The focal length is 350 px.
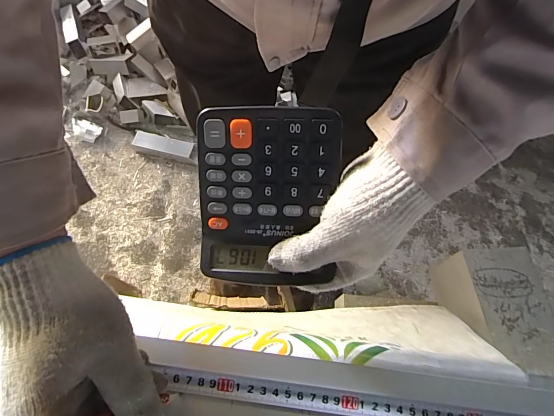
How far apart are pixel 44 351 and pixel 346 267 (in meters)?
0.21

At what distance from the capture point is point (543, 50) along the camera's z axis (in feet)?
0.69

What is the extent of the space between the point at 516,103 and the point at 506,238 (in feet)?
3.34

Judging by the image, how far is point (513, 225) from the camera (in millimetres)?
1102

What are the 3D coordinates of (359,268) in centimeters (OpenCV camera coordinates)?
(6.9, 5.0, 29.4)

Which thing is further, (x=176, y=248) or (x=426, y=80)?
(x=176, y=248)

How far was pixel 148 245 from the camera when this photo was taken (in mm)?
1012

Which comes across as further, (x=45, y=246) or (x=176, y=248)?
(x=176, y=248)

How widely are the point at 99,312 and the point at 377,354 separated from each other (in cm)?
25.8

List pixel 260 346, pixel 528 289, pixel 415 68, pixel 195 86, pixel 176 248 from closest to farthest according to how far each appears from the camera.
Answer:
pixel 415 68
pixel 260 346
pixel 528 289
pixel 195 86
pixel 176 248

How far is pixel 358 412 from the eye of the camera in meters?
0.28

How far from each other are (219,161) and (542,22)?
0.760 feet

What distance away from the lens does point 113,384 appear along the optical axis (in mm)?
213

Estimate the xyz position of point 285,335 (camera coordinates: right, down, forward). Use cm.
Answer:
(0.9, 12.8, 35.5)

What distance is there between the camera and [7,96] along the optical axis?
20.5 centimetres

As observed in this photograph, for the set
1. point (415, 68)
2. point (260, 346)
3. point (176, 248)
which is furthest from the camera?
point (176, 248)

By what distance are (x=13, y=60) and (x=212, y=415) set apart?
0.28 m

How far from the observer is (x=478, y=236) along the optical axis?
1.08m

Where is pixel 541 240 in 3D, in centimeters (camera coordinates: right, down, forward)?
(78.9, 9.6, 106.2)

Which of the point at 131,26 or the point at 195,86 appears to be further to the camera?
the point at 131,26

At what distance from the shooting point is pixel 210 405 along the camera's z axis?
0.904 ft

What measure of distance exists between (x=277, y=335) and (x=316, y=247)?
0.13 meters

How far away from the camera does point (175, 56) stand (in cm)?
51.5
